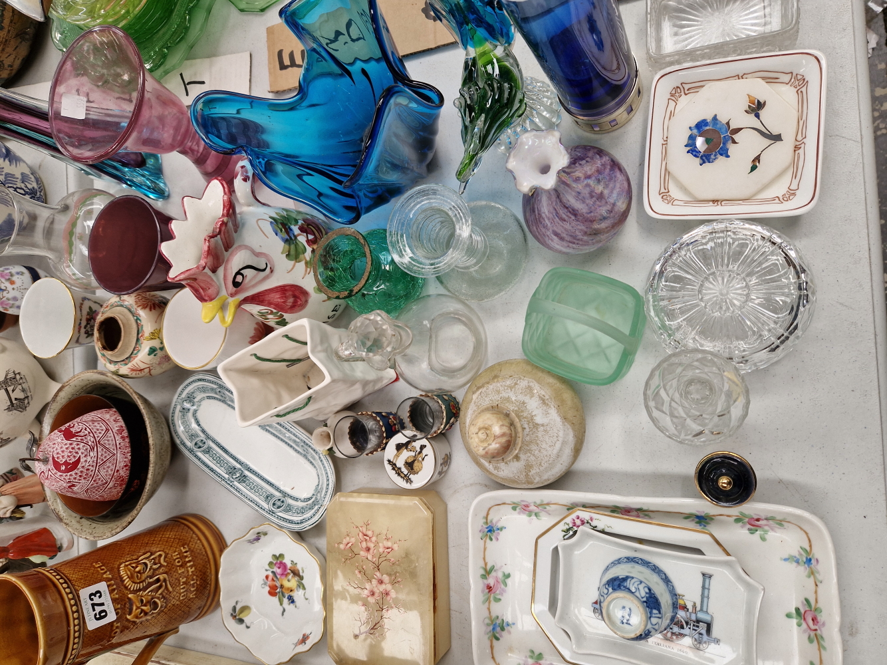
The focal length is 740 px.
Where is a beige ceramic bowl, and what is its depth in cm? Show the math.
Position in the image: (153, 451)
Edges: (109, 374), (109, 536)
Size in pixels = 536 - 374 = 162 px
Physical size ≈ 18.4 cm
Distance = focal length * physical size / size in pixels = 740 * 18.4 / 162 = 84.0 cm
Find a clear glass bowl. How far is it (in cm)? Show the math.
Position in the image: (731, 292)
Edges: (647, 287), (814, 300)
Size in pixels = sqrt((814 - 647)^2 + (300 - 287)^2) = 168 px
Physical size ≈ 15.0 cm
Distance = focal length * physical size / size in pixels = 740 * 15.0 / 168 = 66.1 cm
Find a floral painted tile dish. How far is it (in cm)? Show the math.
Position in the image: (736, 141)
Edges: (644, 185), (825, 92)
Size in pixels = sqrt((825 - 644)^2 + (185 - 92)^2) = 203 px
Physical size ≈ 18.1 cm
Distance = focal length * physical size / size in pixels = 740 * 18.1 / 203 = 66.0 cm
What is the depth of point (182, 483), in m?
0.923
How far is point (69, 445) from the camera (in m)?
0.764
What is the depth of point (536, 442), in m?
0.686
